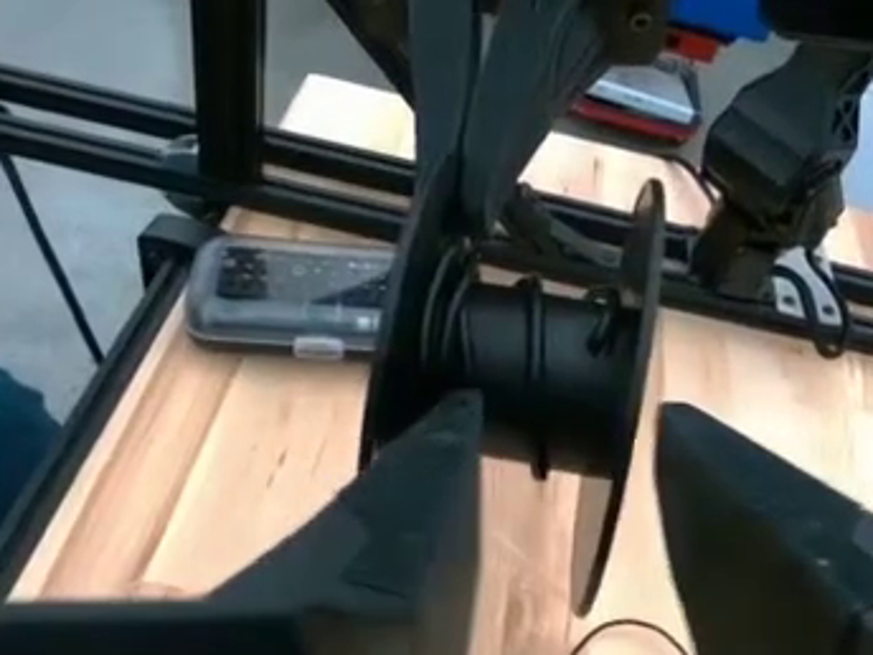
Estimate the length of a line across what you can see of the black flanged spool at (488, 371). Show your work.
Actual size ≈ 4.0 cm
Edge pixels: (382, 350), (641, 402)
Apparent size = √((641 - 382)² + (402 - 350)²) = 264 px
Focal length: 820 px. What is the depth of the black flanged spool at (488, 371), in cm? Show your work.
Distance from the camera = focal length × actual size / apparent size = 820 × 4.0 / 264 = 12.4 cm
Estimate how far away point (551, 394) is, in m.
0.127
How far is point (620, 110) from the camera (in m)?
2.090
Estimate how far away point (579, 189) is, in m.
0.669
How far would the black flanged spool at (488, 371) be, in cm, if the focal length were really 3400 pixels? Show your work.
Distance from the camera = focal length × actual size / apparent size = 3400 × 4.0 / 264 = 51.5 cm
